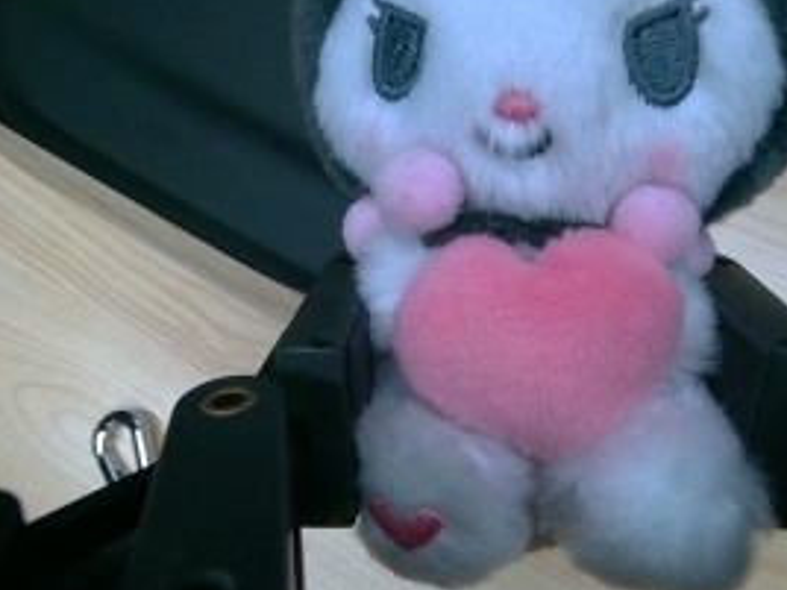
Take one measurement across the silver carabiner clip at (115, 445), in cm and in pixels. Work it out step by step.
True size ≈ 2.4 cm
Opposite edges: (94, 455), (147, 432)
Size in the image = √((147 - 94)² + (455 - 432)²) = 58 px
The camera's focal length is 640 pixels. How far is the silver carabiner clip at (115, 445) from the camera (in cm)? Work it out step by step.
Depth = focal length × true size / size in the image = 640 × 2.4 / 58 = 26.5 cm
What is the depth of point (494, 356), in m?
0.073
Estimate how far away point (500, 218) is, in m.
0.081
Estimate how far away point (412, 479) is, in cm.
7.6
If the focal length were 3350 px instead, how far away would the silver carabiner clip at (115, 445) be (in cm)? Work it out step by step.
Depth = focal length × true size / size in the image = 3350 × 2.4 / 58 = 138.6 cm
